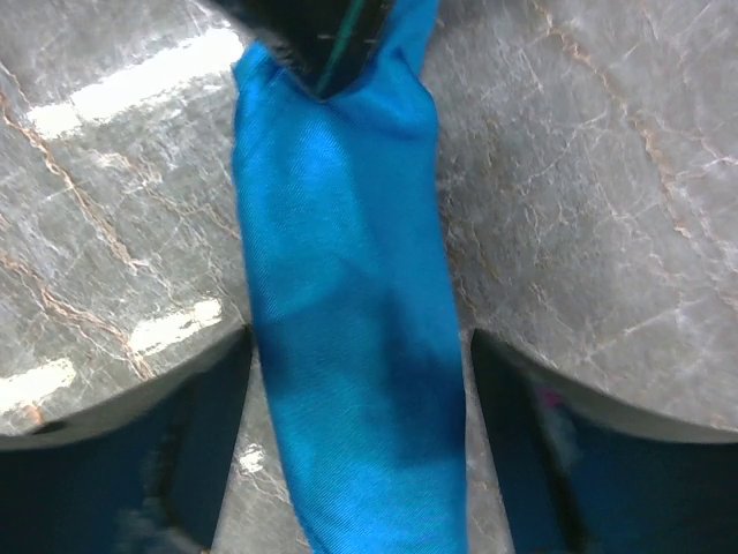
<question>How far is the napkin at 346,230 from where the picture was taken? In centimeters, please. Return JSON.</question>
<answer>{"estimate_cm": 11.6}</answer>
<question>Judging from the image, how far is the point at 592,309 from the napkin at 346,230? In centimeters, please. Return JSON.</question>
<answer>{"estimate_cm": 10.2}</answer>
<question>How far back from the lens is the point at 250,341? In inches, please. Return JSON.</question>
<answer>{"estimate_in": 6.0}</answer>
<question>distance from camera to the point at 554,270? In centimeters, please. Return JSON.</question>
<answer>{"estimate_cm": 15.7}</answer>
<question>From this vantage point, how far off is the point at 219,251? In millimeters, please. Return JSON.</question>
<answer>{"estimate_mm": 144}</answer>
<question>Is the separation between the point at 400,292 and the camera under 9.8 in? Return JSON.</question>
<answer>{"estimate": true}</answer>
